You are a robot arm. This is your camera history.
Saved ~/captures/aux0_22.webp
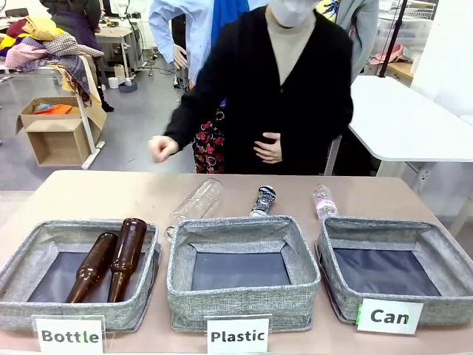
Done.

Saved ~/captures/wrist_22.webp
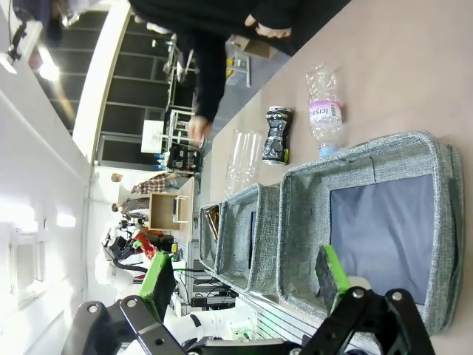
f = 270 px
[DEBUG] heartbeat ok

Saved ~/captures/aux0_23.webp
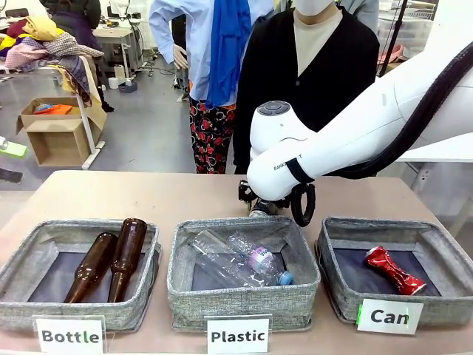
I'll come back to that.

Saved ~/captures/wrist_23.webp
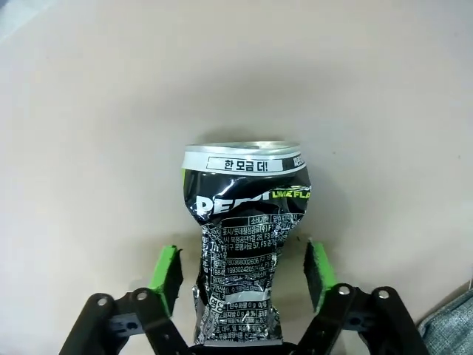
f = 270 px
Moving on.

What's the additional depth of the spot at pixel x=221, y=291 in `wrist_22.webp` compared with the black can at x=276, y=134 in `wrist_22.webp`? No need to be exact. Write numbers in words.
One hundred eighty-four centimetres.

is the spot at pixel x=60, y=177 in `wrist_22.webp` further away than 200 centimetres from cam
Yes.

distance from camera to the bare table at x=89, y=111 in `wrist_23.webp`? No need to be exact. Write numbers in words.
Fourteen centimetres.

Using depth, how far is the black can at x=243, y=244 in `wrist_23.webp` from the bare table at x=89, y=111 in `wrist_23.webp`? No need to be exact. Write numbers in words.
Twelve centimetres.

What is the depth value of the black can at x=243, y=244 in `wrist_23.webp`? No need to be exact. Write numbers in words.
Eleven centimetres.

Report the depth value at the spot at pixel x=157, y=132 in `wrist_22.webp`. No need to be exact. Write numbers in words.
Five hundred fifteen centimetres.

